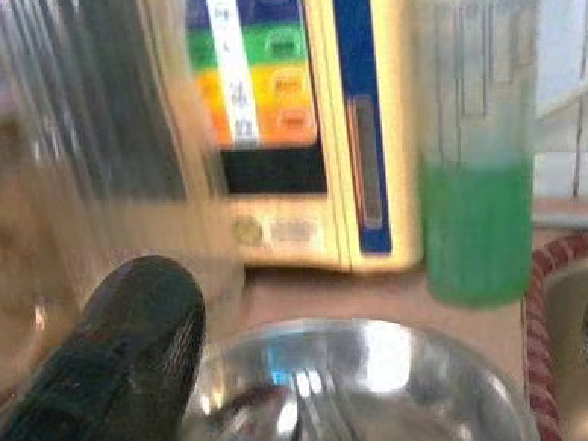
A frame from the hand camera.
I'm trying to figure out if the spoon seen at 232,438 or point 75,249 is closer to the camera. Which? -> The spoon seen at 232,438.
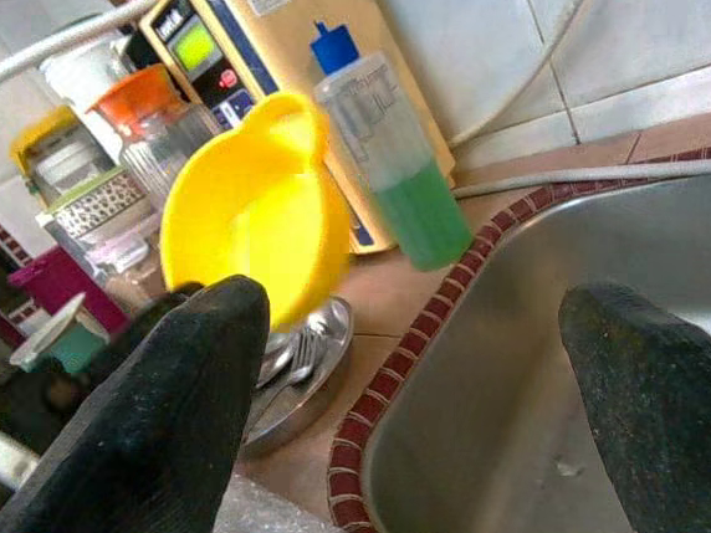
I'm trying to figure out if point 64,5 or the shallow steel dish seen at 292,409 is closer to the camera. Which? -> The shallow steel dish seen at 292,409.
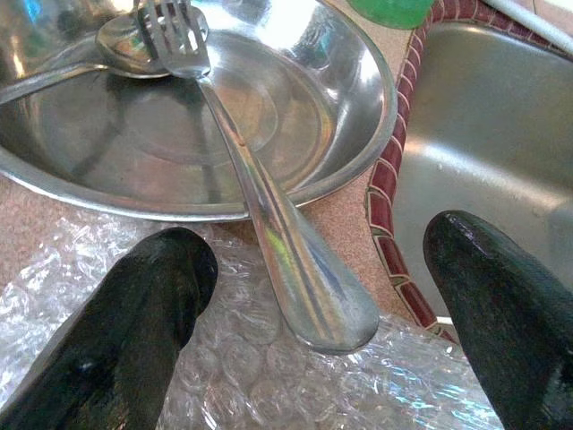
I'm trying to figure out if point 329,164 or point 493,111 is closer to the camera. Which? -> Point 329,164.
